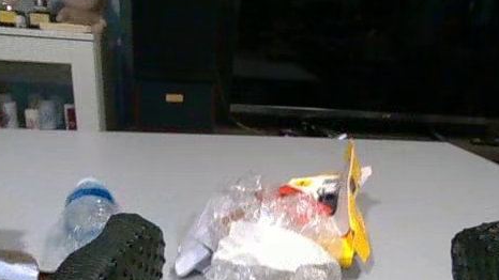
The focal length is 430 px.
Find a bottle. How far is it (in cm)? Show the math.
Location: (90, 204)
Endpoints: (66, 236), (105, 188)
Apparent span = sqrt((105 - 66)**2 + (236 - 188)**2) = 62 px
Physical span ~ 6.0 cm
Depth = focal length * physical span / apparent span = 430 * 6.0 / 62 = 41.6 cm
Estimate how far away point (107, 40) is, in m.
1.26
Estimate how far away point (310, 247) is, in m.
0.35
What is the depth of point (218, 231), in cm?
35.1
